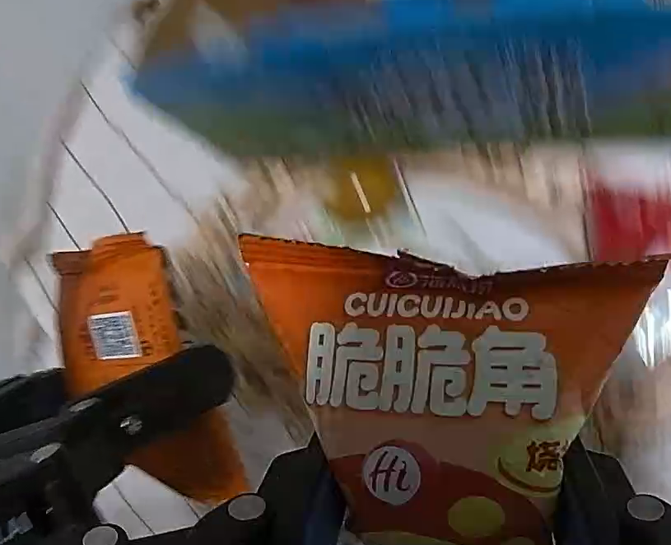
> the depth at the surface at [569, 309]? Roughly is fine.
Looking through the camera, the surface at [569, 309] is about 80 mm away.
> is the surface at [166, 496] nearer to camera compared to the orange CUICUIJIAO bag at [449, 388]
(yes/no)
No.
